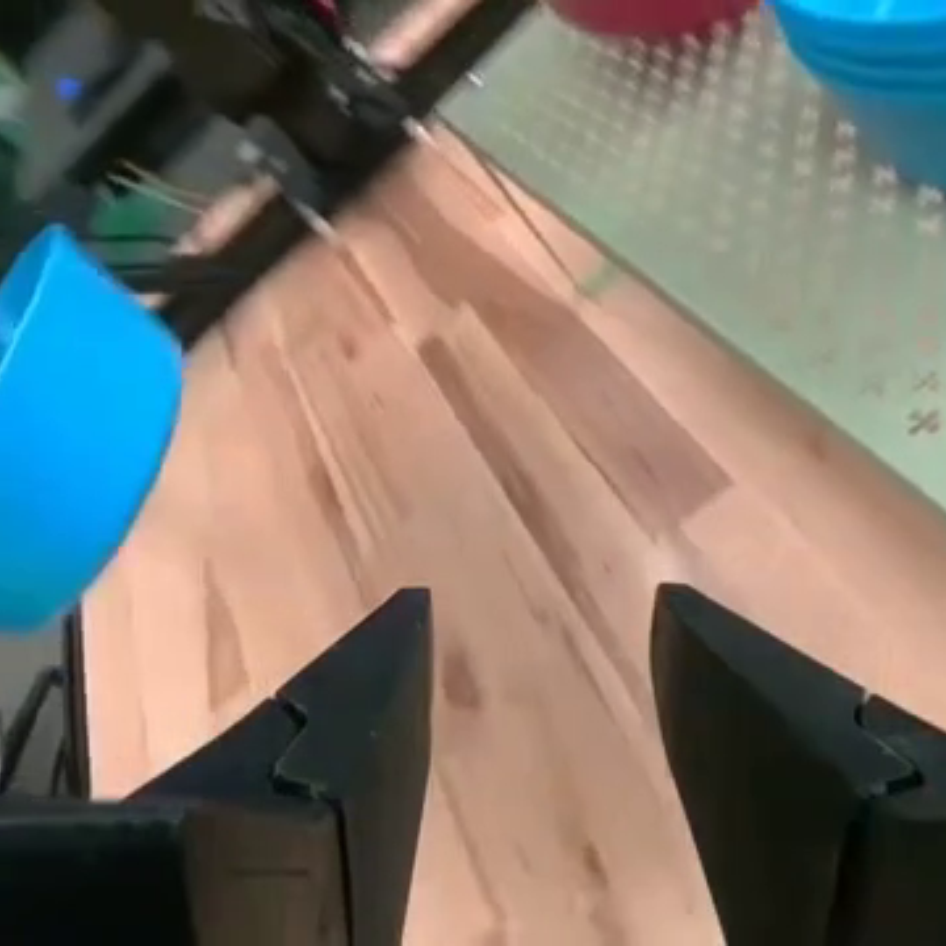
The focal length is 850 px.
Query: Does aligning the hand with the tilted bowl at <22, 484> involve moving right? Yes or no?
Result: no
Query: How much approach distance remains between the fingertips and the tilted bowl at <22, 484>, in cm? A rough figure will do.
Result: 9cm
